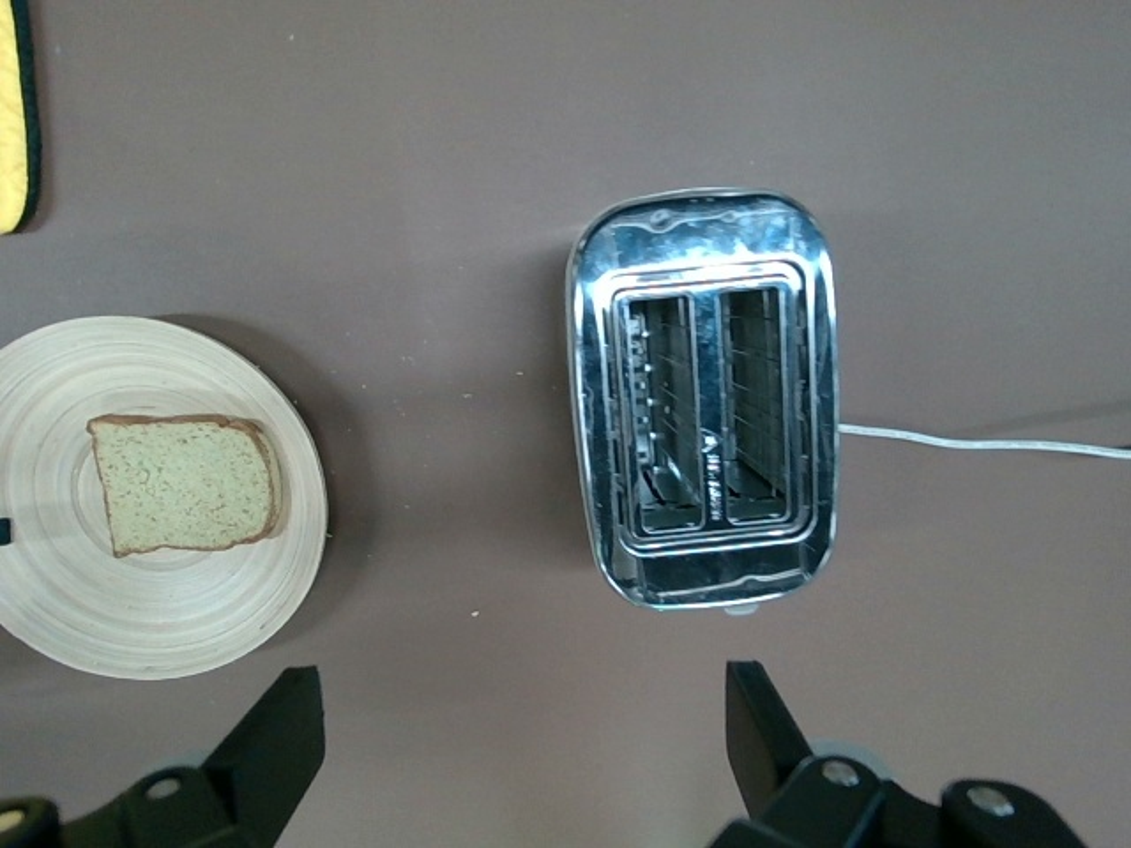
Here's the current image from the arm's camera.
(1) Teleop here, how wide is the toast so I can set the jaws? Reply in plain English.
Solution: The toast has a width of 150 millimetres.
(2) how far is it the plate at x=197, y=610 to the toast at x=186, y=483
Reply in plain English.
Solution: The plate and the toast sit about 113 millimetres from each other.
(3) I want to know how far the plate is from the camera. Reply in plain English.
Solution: In this image, the depth of the plate is roughly 585 millimetres.
